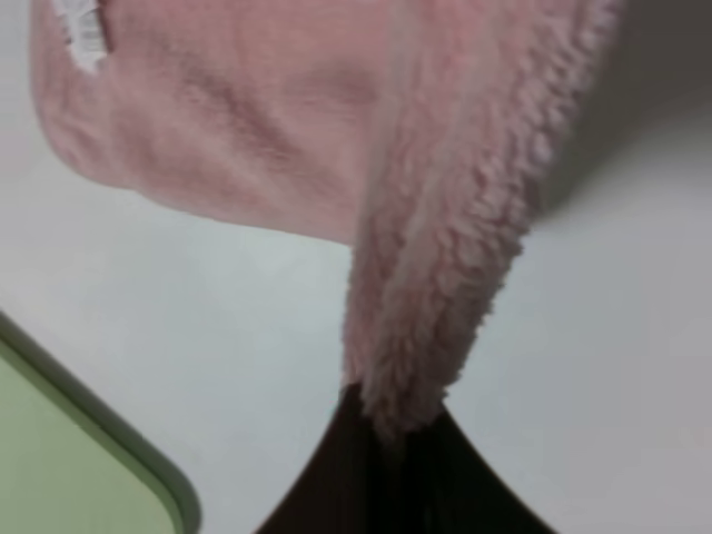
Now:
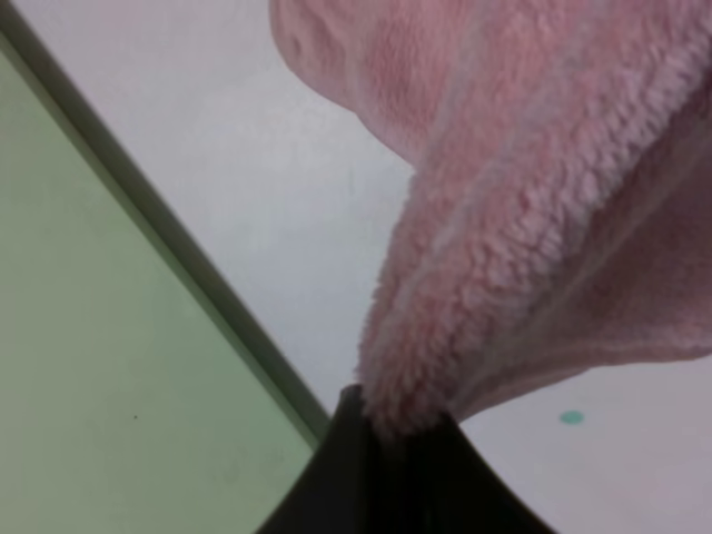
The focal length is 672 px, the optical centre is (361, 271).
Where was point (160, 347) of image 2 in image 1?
[27, 419]
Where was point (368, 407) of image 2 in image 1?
on the gripper
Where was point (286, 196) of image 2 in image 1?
[77, 268]
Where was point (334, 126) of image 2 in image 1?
[91, 203]
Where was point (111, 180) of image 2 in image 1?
out of view
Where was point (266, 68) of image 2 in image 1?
[30, 169]
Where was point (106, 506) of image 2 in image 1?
out of view
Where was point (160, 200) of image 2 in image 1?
out of view
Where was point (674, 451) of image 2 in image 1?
hidden
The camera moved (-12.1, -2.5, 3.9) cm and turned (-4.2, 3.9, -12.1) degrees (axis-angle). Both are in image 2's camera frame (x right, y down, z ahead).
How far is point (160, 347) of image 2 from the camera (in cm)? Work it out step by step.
Same point in image 1: (27, 419)
Lens distortion: small
Corrected for the turn = (27, 419) rotated by (4.2, -3.9, 12.1) degrees = (-48, 293)
Parallax in x = -48 − 160 = -208 px
Pixels from centre = -48 − 361 = -409 px
Depth = (focal length × move right − pixels from centre × move ahead) / parallax = (672 × (-12.1) − (-409) × 3.9) / (-208) = (-8131.2 − (-1595.1)) / (-208) = -6536.1 / (-208) = 31.4 cm
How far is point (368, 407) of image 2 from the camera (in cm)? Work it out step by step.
Same point in image 1: it moves with the camera, so can't triangulate
Estimated depth ≈ 10.0 cm
